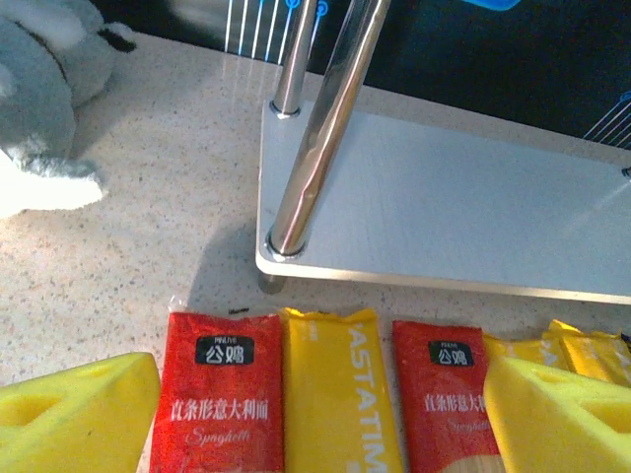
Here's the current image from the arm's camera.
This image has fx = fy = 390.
From the camera's perspective, if the gripper moves sideways to knock the red pack at (218, 424) aside, is the gripper side closest to the red pack at (218, 424) its left or right? -> Left
Panning a tight window horizontally from the red pack at (218, 424) toward the yellow pack at (340, 429): is that a pan to the left or right? -> Right
